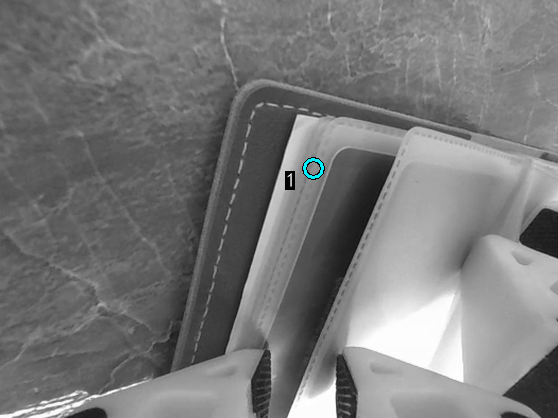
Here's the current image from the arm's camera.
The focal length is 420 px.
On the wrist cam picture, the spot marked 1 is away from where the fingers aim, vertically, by 1.8 in up.
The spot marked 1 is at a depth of 3.0 in.
